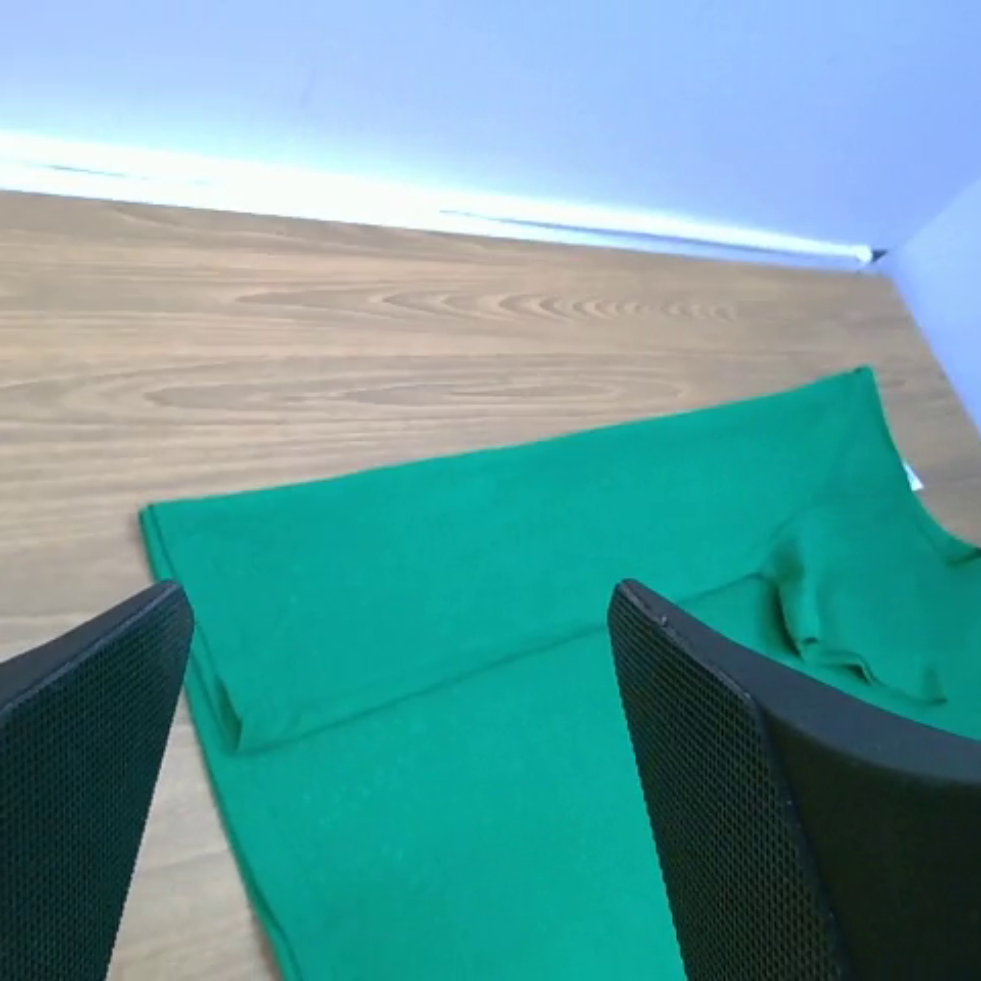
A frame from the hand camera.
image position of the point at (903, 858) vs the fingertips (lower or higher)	lower
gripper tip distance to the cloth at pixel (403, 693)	28 cm
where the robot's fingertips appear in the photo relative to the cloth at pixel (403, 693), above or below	above
